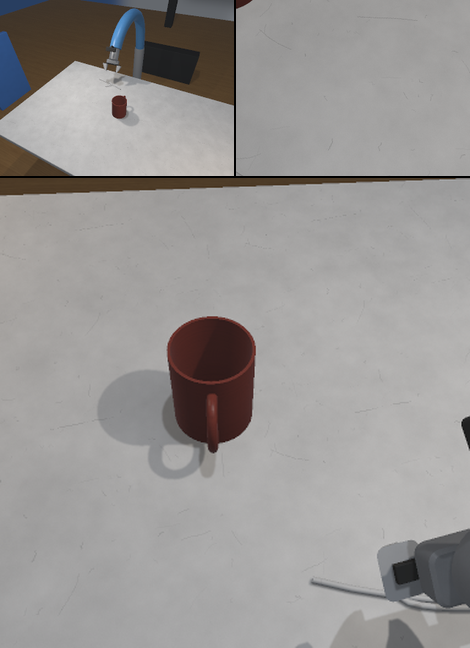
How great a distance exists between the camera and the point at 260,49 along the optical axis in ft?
0.943

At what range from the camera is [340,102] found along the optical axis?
27.5 cm

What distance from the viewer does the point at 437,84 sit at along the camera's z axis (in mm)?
293

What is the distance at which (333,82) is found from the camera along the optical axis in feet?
0.926

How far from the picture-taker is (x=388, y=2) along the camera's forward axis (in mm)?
326

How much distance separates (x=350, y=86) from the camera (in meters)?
0.282

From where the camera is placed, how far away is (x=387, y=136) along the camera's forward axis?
26.8cm
